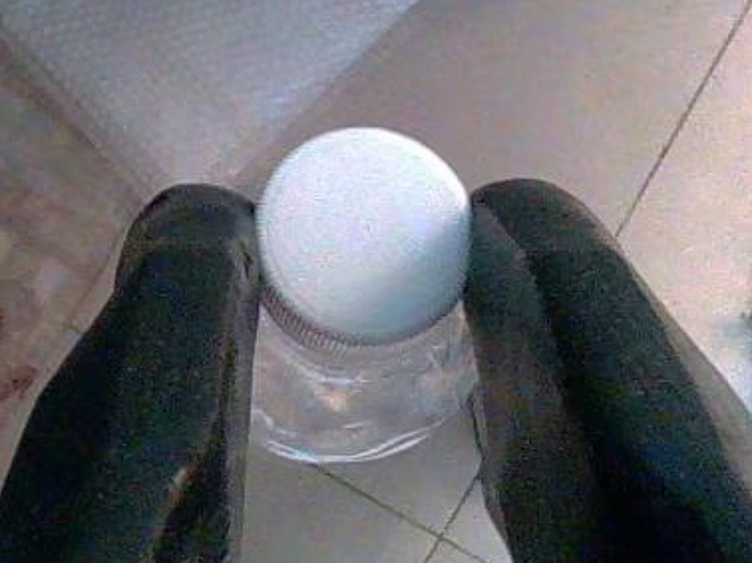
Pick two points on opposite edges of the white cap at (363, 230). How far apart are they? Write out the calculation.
Physical size ≈ 2.6 cm
Endpoints: (363, 128), (363, 341)
Apparent size = 341 - 128 = 213 px
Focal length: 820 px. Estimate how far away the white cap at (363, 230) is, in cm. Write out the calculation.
Distance from the camera = focal length * physical size / apparent size = 820 * 2.6 / 213 = 10.0 cm
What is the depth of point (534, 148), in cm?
63.1
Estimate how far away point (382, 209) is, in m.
0.095
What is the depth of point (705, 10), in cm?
62.7
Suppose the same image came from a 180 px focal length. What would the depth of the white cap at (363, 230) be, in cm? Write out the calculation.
Distance from the camera = focal length * physical size / apparent size = 180 * 2.6 / 213 = 2.2 cm
